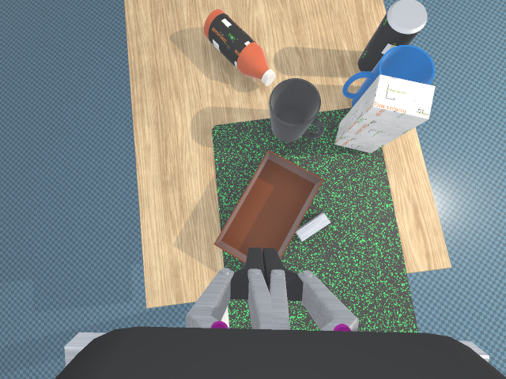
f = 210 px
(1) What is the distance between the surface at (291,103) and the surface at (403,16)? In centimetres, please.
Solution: approx. 22 centimeters
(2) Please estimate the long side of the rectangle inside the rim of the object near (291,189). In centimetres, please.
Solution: approx. 20 centimeters
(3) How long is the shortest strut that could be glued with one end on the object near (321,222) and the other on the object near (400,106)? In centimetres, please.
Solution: approx. 15 centimeters
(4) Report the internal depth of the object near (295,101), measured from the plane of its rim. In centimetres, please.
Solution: approx. 9 centimeters
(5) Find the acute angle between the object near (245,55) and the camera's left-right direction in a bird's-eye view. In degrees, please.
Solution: approx. 48 deg
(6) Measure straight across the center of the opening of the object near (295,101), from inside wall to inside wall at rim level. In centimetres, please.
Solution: approx. 8 centimeters
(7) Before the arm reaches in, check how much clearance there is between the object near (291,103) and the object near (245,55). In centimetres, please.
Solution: approx. 5 centimeters
